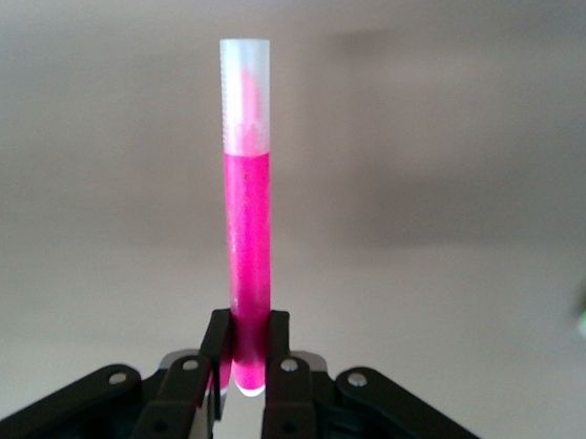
1. How wide is the magenta pen at (246, 56) from the gripper's point of view, in centimetres?
1.5 centimeters.
2. Estimate the camera's range to the magenta pen at (246, 56). Use centimetres.
12.0 centimeters.
